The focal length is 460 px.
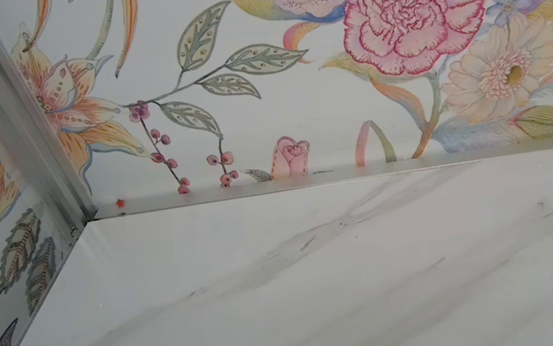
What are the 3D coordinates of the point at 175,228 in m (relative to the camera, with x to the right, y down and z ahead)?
(-0.108, 0.056, 0.544)

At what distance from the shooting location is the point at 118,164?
604 millimetres

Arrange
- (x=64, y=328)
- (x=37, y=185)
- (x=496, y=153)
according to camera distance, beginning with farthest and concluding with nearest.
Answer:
(x=37, y=185), (x=496, y=153), (x=64, y=328)

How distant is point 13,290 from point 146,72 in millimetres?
259

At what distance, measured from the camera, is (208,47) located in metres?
0.507

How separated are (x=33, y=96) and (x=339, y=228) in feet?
1.211

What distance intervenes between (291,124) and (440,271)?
0.239m

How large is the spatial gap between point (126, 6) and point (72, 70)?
3.91 inches

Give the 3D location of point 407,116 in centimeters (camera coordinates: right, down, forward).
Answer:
(16.0, -6.5, 53.0)

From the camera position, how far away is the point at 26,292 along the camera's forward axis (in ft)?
1.866

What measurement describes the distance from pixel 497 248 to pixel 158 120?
0.395 meters

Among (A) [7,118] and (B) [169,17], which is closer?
(B) [169,17]

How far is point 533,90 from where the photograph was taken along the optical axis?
497 mm

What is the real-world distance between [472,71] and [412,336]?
289 mm

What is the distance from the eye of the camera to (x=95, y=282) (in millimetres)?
511

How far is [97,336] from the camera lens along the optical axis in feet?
1.499

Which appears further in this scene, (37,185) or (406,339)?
(37,185)

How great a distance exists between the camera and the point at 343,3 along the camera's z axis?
46.6 centimetres

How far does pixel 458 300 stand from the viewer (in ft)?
1.235

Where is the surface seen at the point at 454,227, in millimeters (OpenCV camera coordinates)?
(177, 50, 435)

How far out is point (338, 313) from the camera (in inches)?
15.80

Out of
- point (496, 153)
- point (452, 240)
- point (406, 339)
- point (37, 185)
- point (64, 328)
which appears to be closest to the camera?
point (406, 339)

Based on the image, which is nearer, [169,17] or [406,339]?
[406,339]
